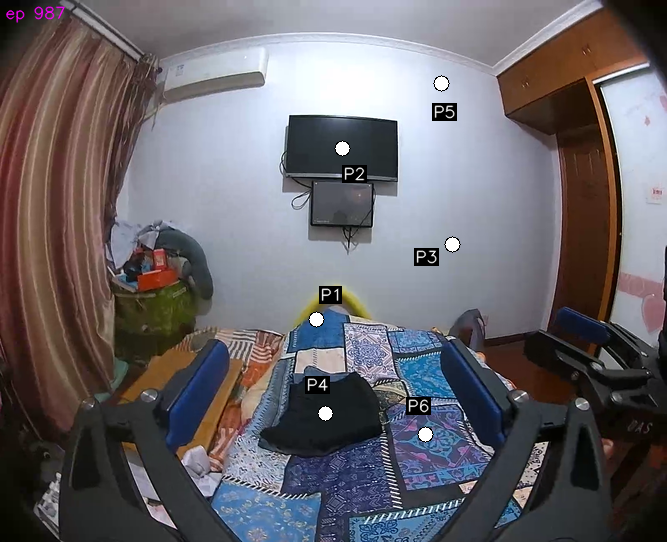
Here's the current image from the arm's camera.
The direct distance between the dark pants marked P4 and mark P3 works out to 1.58 meters.
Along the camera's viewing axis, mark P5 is 1.50 meters out.
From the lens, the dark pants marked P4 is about 0.51 meters away.
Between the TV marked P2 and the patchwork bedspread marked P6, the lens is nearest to the patchwork bedspread.
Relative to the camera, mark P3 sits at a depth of 1.73 meters.
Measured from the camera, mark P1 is 1.03 meters away.
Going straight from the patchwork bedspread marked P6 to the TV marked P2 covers 1.56 meters.
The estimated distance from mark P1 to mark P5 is 1.97 meters.
